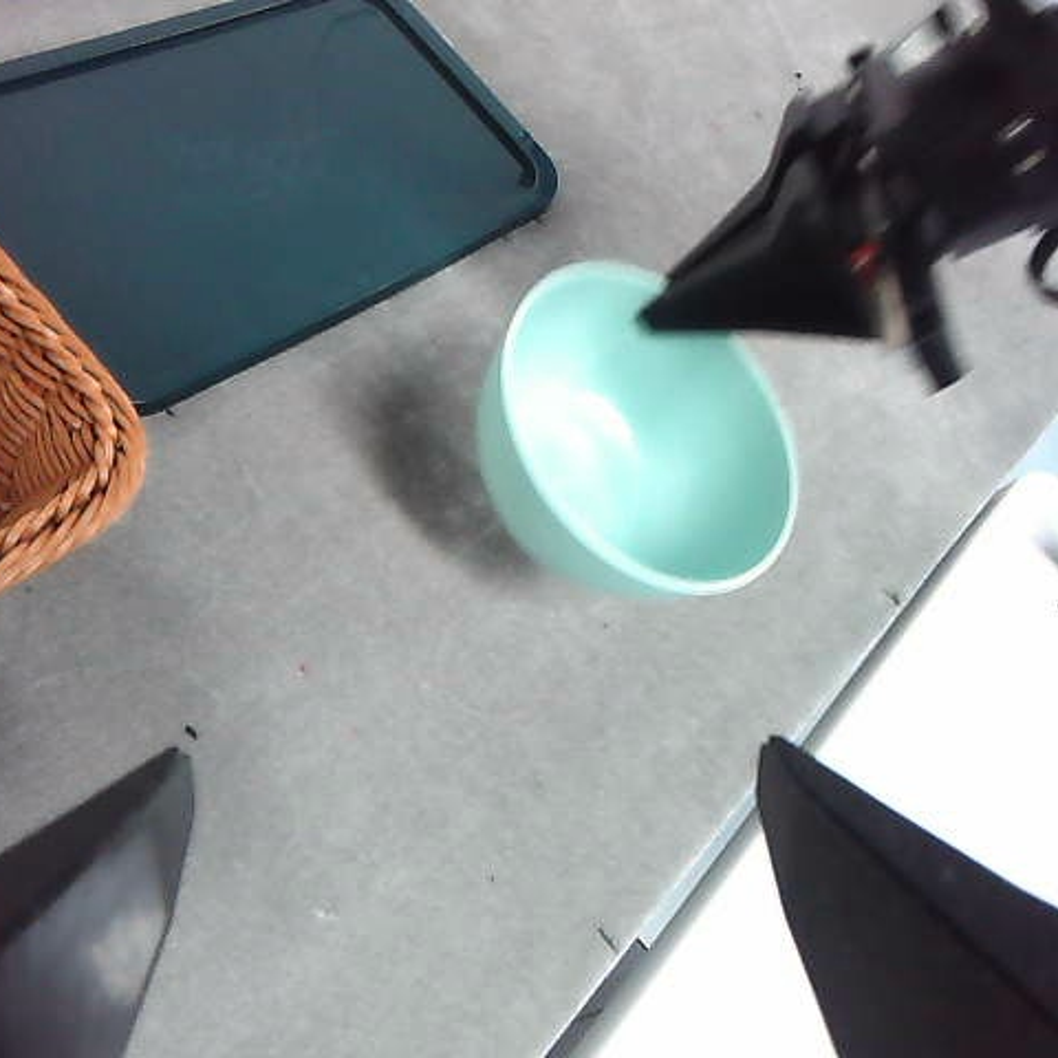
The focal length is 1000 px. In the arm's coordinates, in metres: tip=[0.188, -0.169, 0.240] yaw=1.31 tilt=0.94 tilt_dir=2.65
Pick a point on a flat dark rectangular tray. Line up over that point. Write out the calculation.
Flat dark rectangular tray: pixel (201, 186)
Spot straight below the gripper: (267, 994)
Gap right in the picture ~ -0.063 m
Gap up in the picture ~ 0.306 m
Picture right, in the arm's axes = (cos(yaw), sin(yaw)) = (cos(1.31), sin(1.31)) = (0.258, 0.966)
Picture up, in the arm's axes = (-sin(yaw), cos(yaw)) = (-0.966, 0.258)
Move = gap right * picture right + gap up * picture up = -0.063 * (0.258, 0.966) + 0.306 * (-0.966, 0.258) = (-0.312, 0.018) m
Goal = tip + move = (0.188, -0.169) + (-0.312, 0.018) = (-0.124, -0.151) m
Length of the move = sqrt((-0.312)**2 + 0.018**2) = 0.313 m
Lined up before the move (within 0.02 m)? 0.313 >= 0.02, so no
